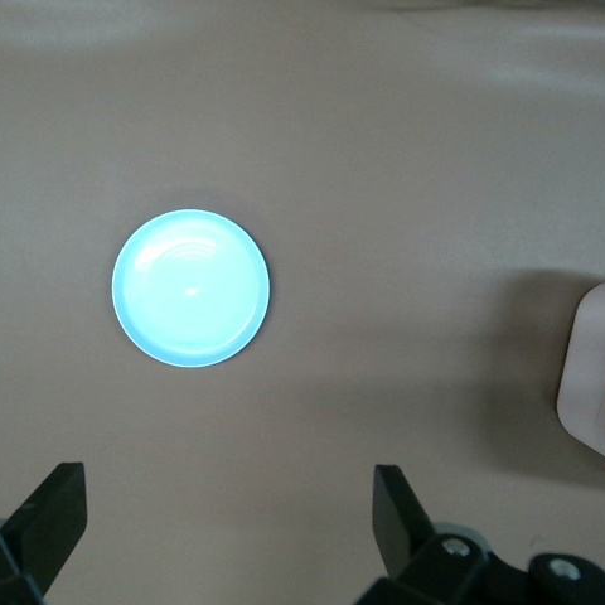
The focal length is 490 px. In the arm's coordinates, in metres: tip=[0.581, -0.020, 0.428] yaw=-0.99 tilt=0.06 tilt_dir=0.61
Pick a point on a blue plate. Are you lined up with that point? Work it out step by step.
Blue plate: at (189, 274)
Where the gripper would land: (253, 350)
Error right in the image: about -0.074 m
Error up in the image: about 0.094 m
Image right, in the arm's axes = (cos(yaw), sin(yaw)) = (cos(-0.99), sin(-0.99)) = (0.549, -0.836)
Image up, in the arm's axes = (-sin(yaw), cos(yaw)) = (0.836, 0.549)
Move = error right * image right + error up * image up = -0.074 * (0.549, -0.836) + 0.094 * (0.836, 0.549) = (0.038, 0.113) m
Goal = tip + move = (0.581, -0.020) + (0.038, 0.113) = (0.619, 0.093) m
Distance to move = sqrt(0.038^2 + 0.113^2) = 0.119 m
Lined up (within 0.02 m)? 0.119 >= 0.02, so no
